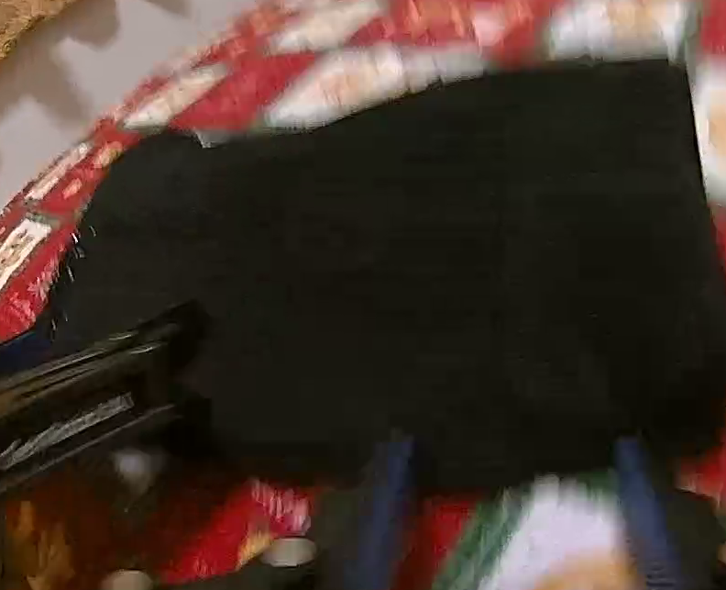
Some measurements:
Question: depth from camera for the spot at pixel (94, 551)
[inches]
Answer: 6.5 inches

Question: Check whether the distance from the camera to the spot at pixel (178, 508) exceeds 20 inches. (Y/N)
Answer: N

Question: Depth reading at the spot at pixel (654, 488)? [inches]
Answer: 3.4 inches

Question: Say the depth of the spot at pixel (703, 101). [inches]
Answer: 7.9 inches

